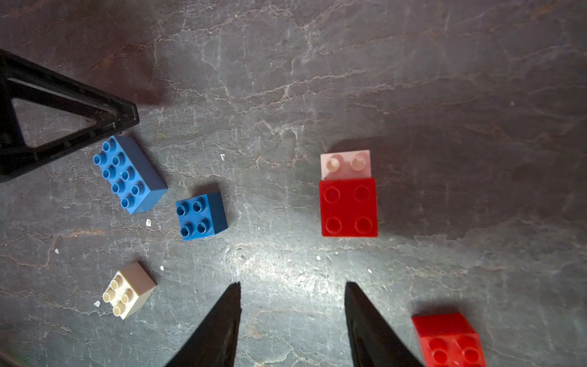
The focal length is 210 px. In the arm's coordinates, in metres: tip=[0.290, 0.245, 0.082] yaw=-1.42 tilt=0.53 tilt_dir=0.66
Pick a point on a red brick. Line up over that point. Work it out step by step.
Red brick: at (348, 206)
Spot straight below the gripper: (316, 247)
Offset right in the image ≈ 0.025 m
Offset up in the image ≈ 0.036 m
Image right, in the arm's axes = (cos(yaw), sin(yaw)) = (cos(-1.42), sin(-1.42)) = (0.150, -0.989)
Image up, in the arm's axes = (-sin(yaw), cos(yaw)) = (0.989, 0.150)
Move = offset right × image right + offset up × image up = 0.025 × (0.150, -0.989) + 0.036 × (0.989, 0.150) = (0.039, -0.019) m
Goal = tip + move = (0.290, 0.245) + (0.039, -0.019) = (0.329, 0.226) m
Distance to move = √(0.039² + (-0.019)²) = 0.043 m
Already lined up (within 0.02 m)? 0.043 ≥ 0.02, so no
